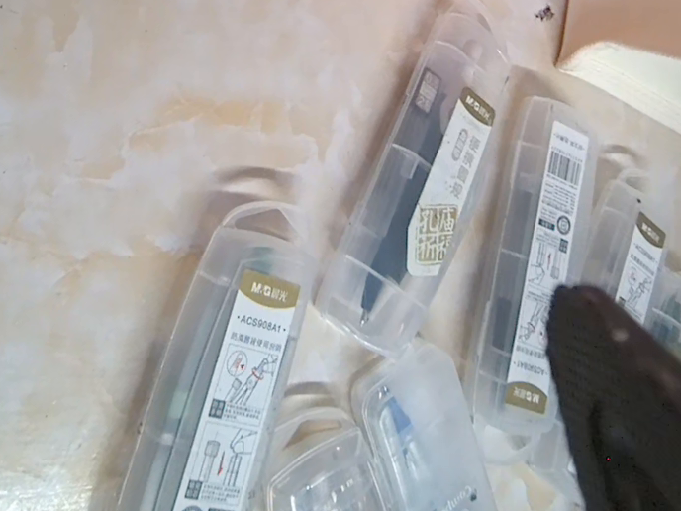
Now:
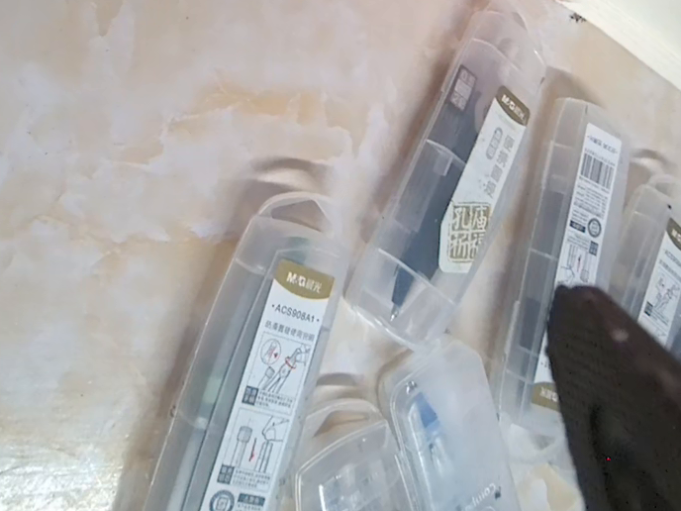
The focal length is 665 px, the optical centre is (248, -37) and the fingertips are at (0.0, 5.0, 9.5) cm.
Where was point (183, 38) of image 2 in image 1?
[142, 51]
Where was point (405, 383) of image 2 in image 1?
[377, 389]
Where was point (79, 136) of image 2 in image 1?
[37, 153]
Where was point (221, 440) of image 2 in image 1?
[189, 455]
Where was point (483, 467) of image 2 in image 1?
[459, 470]
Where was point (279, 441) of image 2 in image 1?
[248, 453]
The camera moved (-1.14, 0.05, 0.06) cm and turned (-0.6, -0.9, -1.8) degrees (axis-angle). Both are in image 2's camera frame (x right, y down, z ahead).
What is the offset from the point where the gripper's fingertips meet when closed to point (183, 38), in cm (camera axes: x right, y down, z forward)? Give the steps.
Same point in image 1: (142, 51)
Lens distortion: small
Corrected for the turn = (142, 51) rotated by (0.6, 0.9, 1.8) degrees = (150, 41)
Shift in x = 150 - 183 = -33 px
Pixels from centre = 150 - 248 = -98 px
Depth = (focal length · move right - pixels from centre · move ahead) / shift = (665 · (-1.14) - (-98) · 0.06) / (-33) = (-758.1 - (-5.88)) / (-33) = -752.22 / (-33) = 22.8 cm
Right of the camera ≈ -2.2 cm
Down from the camera ≈ 2.4 cm
From the fingertips = (right, down, depth) - fingertips = (-2.2, 2.4, 22.8) - (0.0, 5.0, 9.5) = (-2.2, -2.6, 13.3) cm
Between the fingers? no
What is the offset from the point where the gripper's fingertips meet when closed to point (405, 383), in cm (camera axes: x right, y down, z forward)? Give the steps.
Same point in image 1: (377, 389)
Lens distortion: small
Corrected for the turn = (377, 389) rotated by (0.6, 0.9, 1.8) degrees = (374, 384)
Shift in x = 374 - 405 = -31 px
Pixels from centre = 374 - 248 = 126 px
Depth = (focal length · move right - pixels from centre · move ahead) / shift = (665 · (-1.14) - 126 · 0.06) / (-31) = (-758.1 - 7.56) / (-31) = -765.66 / (-31) = 24.7 cm
Right of the camera ≈ 5.8 cm
Down from the camera ≈ 14.6 cm
From the fingertips = (right, down, depth) - fingertips = (5.8, 14.6, 24.7) - (0.0, 5.0, 9.5) = (5.8, 9.6, 15.2) cm
Between the fingers? no
